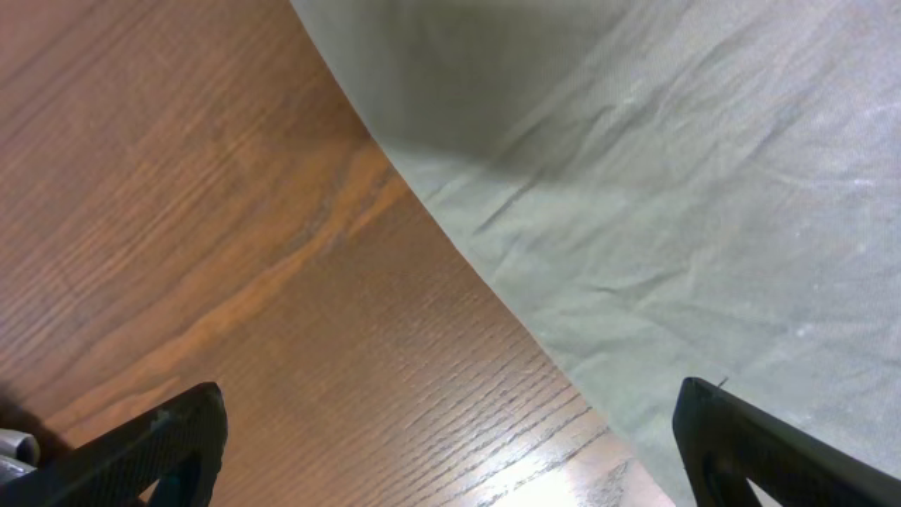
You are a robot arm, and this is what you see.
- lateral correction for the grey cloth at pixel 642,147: Right
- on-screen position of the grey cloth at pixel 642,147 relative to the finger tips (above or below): Above
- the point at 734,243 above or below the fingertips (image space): Above
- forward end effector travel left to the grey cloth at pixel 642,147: 14 cm
